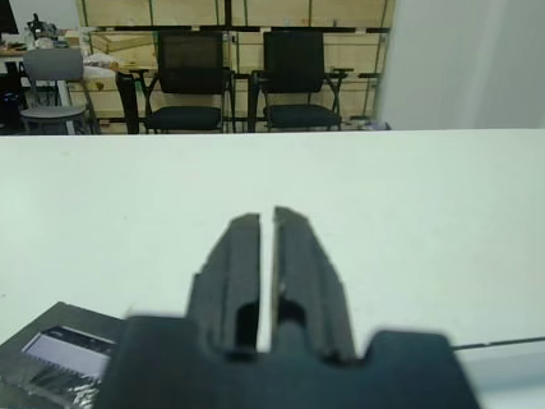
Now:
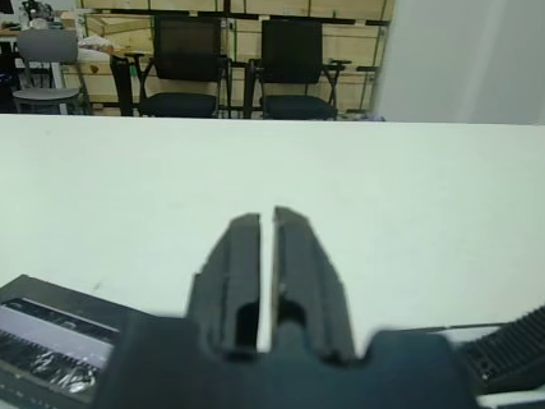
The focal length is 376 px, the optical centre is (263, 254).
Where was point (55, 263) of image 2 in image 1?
[84, 287]
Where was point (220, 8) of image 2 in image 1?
[221, 21]
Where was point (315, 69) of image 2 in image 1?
[318, 78]
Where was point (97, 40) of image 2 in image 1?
[102, 57]
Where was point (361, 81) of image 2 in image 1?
[364, 87]
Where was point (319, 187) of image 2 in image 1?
[337, 200]
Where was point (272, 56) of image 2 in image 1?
[274, 67]
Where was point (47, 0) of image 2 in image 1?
[52, 20]
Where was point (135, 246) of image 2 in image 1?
[161, 266]
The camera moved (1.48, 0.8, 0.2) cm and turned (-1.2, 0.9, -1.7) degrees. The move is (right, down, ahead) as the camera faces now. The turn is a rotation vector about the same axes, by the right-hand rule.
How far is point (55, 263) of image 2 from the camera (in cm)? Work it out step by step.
Match in image 1: (84, 287)
Lens distortion: small
With the camera's turn undone = (84, 287) rotated by (1.2, -0.9, 1.7) degrees = (76, 274)
Shift in x = 76 - 55 = 21 px
Pixels from centre = 76 - 263 = -187 px
Depth = (focal length * move right - pixels from centre * move ahead) / shift = (376 * 1.48 - (-187) * 0.2) / 21 = (556.48 - (-37.4)) / 21 = 593.88 / 21 = 28.3 cm
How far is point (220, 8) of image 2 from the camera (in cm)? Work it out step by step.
Match in image 1: (221, 21)
Lens distortion: small
With the camera's turn undone = (221, 21) rotated by (1.2, -0.9, 1.7) degrees = (222, 8)
Shift in x = 222 - 220 = 2 px, too small to triangulate
Estimated depth ≈ 249.6 cm
